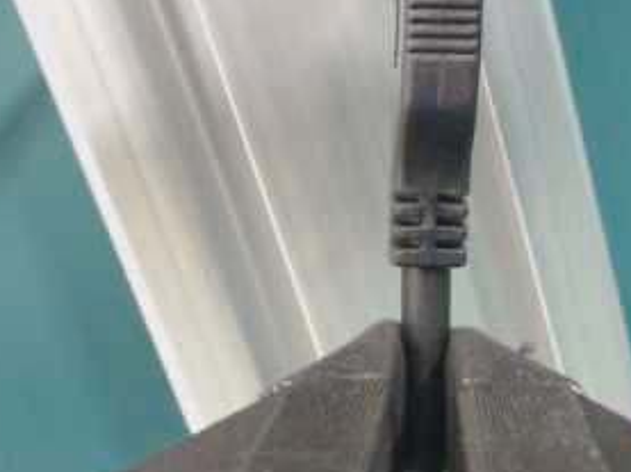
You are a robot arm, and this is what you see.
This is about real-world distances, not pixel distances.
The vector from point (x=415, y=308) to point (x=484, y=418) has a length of 3.7 cm.
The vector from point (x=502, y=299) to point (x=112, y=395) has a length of 6.1 cm.
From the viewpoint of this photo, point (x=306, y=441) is 11.1 cm away.
